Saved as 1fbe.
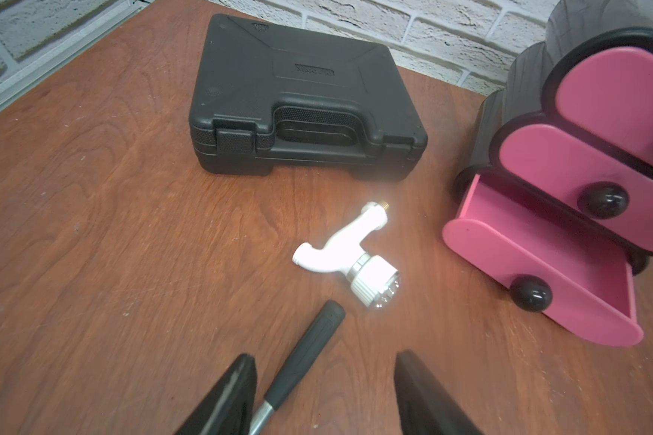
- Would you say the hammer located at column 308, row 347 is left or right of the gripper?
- Left.
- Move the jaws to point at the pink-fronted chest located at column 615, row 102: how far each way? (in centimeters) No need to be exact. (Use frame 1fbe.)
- Right by 21 cm; up by 7 cm.
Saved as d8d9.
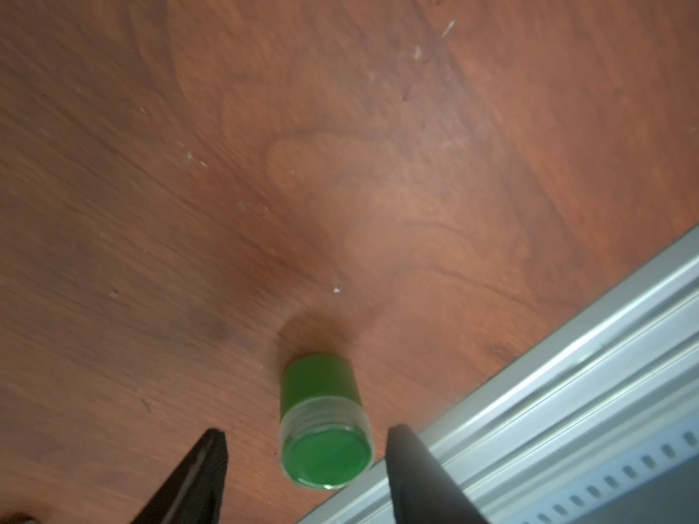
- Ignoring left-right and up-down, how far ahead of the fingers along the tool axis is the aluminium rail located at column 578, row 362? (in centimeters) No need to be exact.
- 4 cm.
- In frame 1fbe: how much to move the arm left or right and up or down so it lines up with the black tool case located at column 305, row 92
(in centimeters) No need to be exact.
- Left by 2 cm; up by 8 cm.
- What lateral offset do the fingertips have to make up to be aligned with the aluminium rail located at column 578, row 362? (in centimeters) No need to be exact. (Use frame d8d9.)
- Right by 13 cm.
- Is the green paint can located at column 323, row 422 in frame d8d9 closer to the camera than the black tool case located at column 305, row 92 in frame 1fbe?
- Yes.
